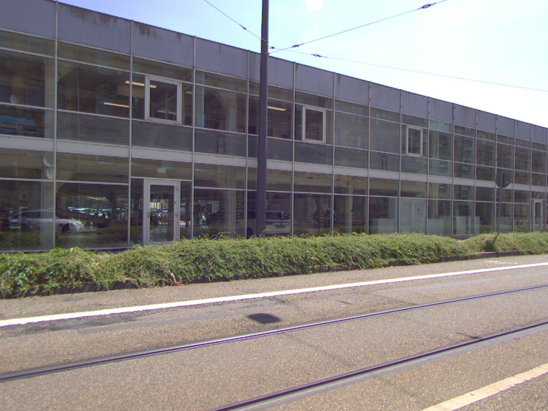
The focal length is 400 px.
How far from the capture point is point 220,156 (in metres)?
14.1

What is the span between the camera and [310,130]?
73.2 feet

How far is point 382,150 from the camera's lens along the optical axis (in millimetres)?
19125

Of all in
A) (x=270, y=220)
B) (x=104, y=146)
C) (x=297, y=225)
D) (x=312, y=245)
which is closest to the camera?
(x=312, y=245)

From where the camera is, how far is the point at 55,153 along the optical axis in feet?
38.2

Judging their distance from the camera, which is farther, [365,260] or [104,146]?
[104,146]

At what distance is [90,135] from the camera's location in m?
11.6

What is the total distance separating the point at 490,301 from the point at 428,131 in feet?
58.9

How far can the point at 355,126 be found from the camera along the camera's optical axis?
18448 millimetres

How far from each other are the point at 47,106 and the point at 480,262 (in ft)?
46.0

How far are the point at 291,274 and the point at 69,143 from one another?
7459mm

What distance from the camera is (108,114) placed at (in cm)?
1180

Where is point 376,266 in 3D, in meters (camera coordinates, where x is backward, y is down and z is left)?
(-10.94, 1.58, -2.74)

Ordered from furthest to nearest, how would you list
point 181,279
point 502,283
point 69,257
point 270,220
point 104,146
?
point 270,220, point 104,146, point 502,283, point 181,279, point 69,257

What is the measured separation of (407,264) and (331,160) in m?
6.69

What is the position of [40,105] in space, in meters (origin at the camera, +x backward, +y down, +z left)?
(-11.65, -2.95, 7.16)

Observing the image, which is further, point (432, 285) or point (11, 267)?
point (432, 285)

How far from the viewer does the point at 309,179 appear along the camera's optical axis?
18053 millimetres

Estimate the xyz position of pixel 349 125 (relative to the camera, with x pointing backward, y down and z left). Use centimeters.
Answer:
(-1819, -345, -336)

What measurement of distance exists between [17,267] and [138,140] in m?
6.50

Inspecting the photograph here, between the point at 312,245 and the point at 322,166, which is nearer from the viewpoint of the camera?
the point at 312,245

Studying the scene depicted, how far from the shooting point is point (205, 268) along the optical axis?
8419mm

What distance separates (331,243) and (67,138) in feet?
26.6
